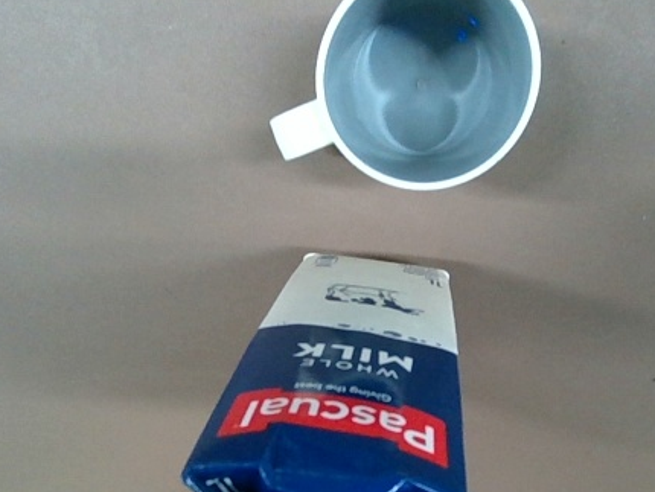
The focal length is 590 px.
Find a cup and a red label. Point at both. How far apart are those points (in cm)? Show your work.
Cup: at (427, 78), depth ≈ 30.0 cm
Red label: at (410, 428), depth ≈ 14.6 cm
Difference across the image ≈ 15.4 cm
Depth difference = 30.0 − 14.6 = 15.4 cm
Straight-line distance = √(difference across the image² + depth difference²) = √(15.4² + 15.4²) = 21.8 cm
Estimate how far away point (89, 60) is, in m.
0.312
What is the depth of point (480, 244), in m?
0.332
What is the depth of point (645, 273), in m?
0.331
